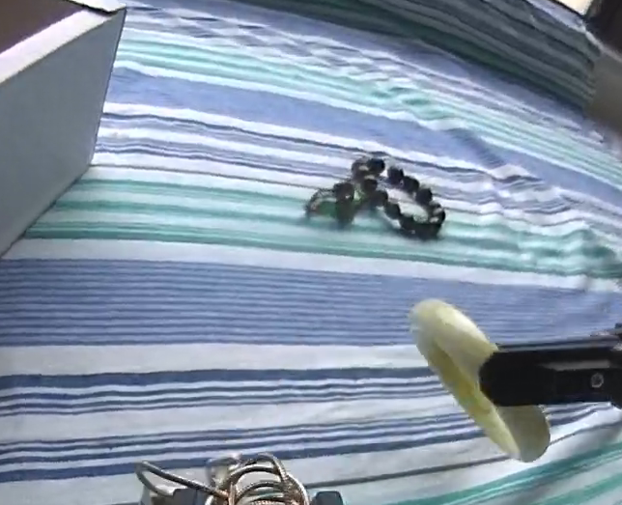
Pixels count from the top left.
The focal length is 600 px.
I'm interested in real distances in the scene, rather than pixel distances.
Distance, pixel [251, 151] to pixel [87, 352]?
20.5 cm.
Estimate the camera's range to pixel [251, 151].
40.2 cm.
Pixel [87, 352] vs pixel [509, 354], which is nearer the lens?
Pixel [509, 354].
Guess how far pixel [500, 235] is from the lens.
46.1 cm.
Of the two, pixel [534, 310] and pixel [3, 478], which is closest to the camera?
Pixel [3, 478].
